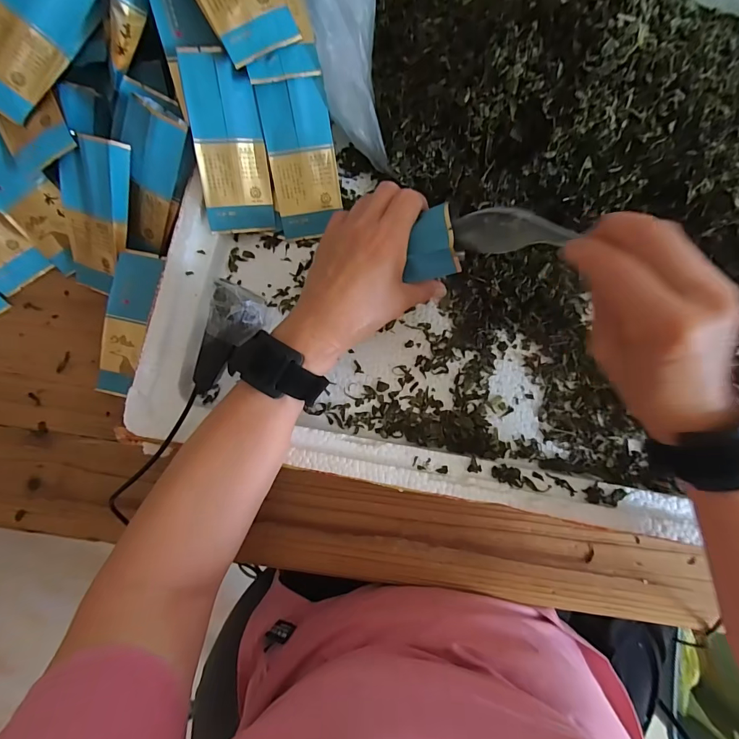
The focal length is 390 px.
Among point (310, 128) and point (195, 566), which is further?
point (310, 128)

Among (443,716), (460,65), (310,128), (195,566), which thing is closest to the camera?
(443,716)

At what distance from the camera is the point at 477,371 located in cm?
32.9

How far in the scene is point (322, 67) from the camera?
0.301m

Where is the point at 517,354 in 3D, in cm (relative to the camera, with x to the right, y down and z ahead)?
(12.7, -1.3, 33.3)

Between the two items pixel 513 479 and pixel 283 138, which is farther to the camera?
pixel 283 138

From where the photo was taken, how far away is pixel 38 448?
13.44 inches

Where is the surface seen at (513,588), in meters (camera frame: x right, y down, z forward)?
(0.121, 0.184, 0.326)

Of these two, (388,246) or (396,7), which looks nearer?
(388,246)

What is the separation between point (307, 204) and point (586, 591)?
40.6 cm

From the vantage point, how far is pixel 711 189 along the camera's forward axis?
26.8 centimetres

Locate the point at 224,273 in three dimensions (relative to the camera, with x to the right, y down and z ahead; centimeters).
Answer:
(-12.9, -8.6, 34.6)

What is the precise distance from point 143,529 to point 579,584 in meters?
0.338

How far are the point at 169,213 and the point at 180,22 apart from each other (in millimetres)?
139

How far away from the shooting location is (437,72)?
29.3 centimetres

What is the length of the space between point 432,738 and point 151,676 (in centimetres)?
14.0

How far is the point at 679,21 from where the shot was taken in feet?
0.815

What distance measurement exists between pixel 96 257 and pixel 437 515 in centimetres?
37.8

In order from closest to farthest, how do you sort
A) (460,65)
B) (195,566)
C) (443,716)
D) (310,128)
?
1. (443,716)
2. (195,566)
3. (460,65)
4. (310,128)

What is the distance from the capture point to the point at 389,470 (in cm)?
29.1

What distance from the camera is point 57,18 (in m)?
0.295

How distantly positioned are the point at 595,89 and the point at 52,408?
49.7 centimetres

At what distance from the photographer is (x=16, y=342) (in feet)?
1.172
